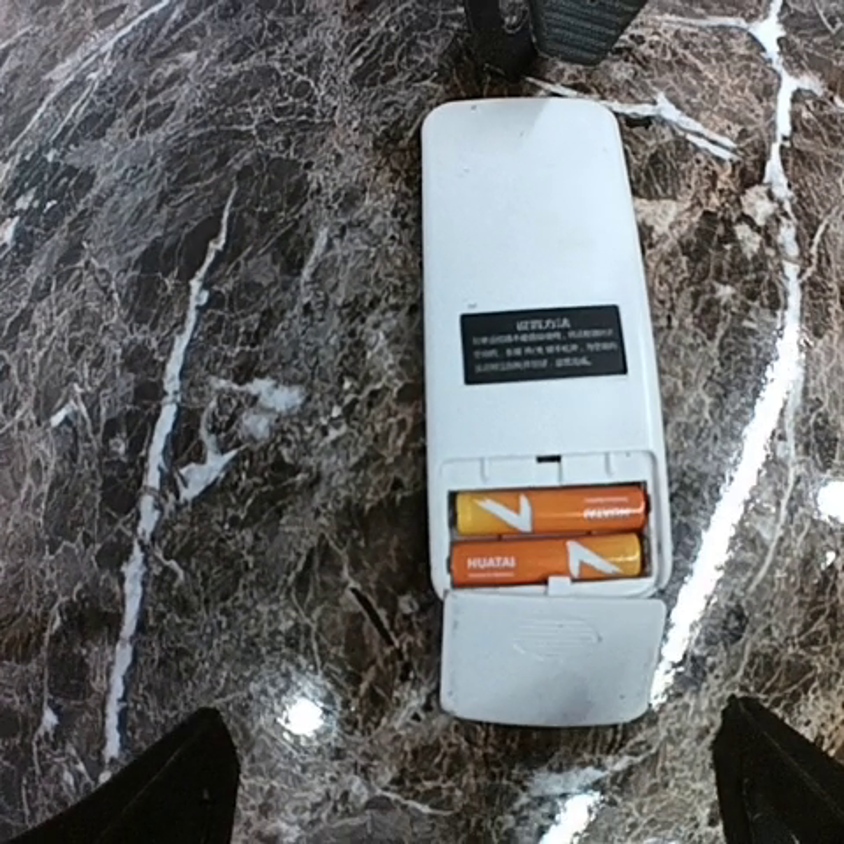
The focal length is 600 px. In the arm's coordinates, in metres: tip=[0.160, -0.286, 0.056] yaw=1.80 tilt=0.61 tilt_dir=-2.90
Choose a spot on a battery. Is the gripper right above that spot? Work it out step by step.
Battery: pixel (586, 558)
Going straight down, the gripper lands at: (479, 695)
Gap right in the image ≈ 0.025 m
Gap up in the image ≈ 0.031 m
Image right, in the arm's axes = (cos(yaw), sin(yaw)) = (cos(1.80), sin(1.80)) = (-0.227, 0.974)
Image up, in the arm's axes = (-sin(yaw), cos(yaw)) = (-0.974, -0.227)
Move = gap right × image right + gap up × image up = 0.025 × (-0.227, 0.974) + 0.031 × (-0.974, -0.227) = (-0.036, 0.017) m
Goal = tip + move = (0.160, -0.286) + (-0.036, 0.017) = (0.124, -0.269) m
Distance to move = √((-0.036)² + 0.017²) = 0.040 m
Lined up (within 0.02 m)? 0.040 ≥ 0.02, so no
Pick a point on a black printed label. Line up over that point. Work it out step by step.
Black printed label: pixel (554, 341)
Going straight down, the gripper lands at: (479, 695)
Gap right in the image ≈ 0.019 m
Gap up in the image ≈ 0.079 m
Image right, in the arm's axes = (cos(yaw), sin(yaw)) = (cos(1.80), sin(1.80)) = (-0.227, 0.974)
Image up, in the arm's axes = (-sin(yaw), cos(yaw)) = (-0.974, -0.227)
Move = gap right × image right + gap up × image up = 0.019 × (-0.227, 0.974) + 0.079 × (-0.974, -0.227) = (-0.081, 0.001) m
Goal = tip + move = (0.160, -0.286) + (-0.081, 0.001) = (0.079, -0.285) m
Distance to move = √((-0.081)² + 0.001²) = 0.081 m
Lined up before the move (within 0.02 m)? 0.081 ≥ 0.02, so no
